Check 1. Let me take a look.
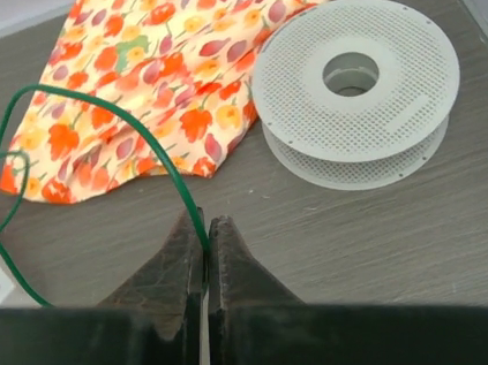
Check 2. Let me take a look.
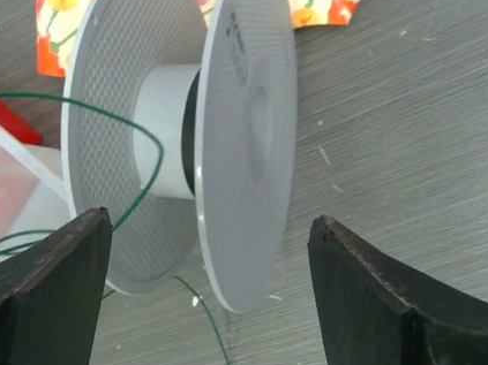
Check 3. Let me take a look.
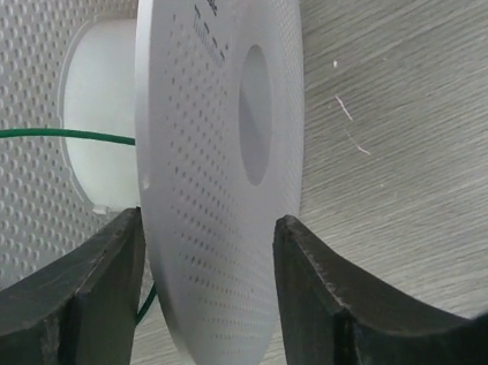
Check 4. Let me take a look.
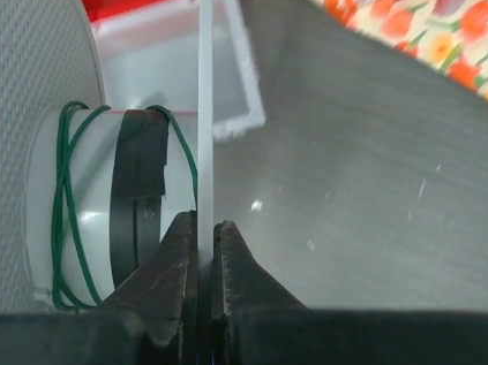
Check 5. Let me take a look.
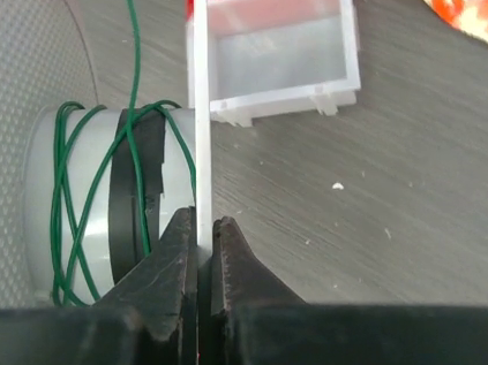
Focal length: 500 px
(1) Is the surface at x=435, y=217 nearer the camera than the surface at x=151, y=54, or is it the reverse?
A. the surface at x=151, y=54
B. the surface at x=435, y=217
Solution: B
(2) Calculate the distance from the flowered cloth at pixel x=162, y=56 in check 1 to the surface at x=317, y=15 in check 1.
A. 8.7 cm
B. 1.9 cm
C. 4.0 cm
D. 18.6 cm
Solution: D
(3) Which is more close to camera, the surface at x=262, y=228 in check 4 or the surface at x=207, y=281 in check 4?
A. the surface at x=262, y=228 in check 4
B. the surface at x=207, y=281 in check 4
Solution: B
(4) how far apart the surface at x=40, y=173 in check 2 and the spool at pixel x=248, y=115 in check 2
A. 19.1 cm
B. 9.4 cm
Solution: A
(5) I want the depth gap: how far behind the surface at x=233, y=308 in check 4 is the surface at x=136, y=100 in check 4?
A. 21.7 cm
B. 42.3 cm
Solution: B
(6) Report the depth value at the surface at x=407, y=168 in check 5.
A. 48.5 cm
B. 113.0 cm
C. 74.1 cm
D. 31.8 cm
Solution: A
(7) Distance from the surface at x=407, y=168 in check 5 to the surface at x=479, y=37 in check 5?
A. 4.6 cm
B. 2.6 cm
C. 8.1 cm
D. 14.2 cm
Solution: D
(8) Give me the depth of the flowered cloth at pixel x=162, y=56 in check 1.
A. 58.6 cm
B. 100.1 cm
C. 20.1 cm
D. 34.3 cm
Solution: A
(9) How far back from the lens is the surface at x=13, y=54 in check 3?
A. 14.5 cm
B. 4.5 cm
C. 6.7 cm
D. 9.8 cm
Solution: A
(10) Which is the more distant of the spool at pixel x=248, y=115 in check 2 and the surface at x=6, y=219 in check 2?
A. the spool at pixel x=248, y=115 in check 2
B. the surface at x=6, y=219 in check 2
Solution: B
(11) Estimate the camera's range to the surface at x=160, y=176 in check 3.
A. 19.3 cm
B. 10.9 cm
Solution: B
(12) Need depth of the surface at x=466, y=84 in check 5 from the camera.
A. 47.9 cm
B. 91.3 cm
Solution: A
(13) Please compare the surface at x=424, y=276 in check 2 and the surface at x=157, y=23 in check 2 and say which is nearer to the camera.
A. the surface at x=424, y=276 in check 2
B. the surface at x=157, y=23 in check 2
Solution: A
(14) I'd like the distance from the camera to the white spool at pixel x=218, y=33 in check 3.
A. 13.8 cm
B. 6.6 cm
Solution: A
